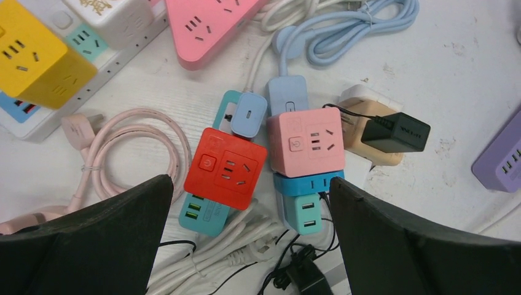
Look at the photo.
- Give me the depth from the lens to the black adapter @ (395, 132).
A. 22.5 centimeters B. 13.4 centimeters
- A.
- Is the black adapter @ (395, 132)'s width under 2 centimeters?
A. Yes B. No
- B.
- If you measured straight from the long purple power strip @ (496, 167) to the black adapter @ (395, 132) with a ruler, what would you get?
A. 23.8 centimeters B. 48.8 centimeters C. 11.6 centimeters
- A.
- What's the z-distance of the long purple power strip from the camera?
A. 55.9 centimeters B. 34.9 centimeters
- B.
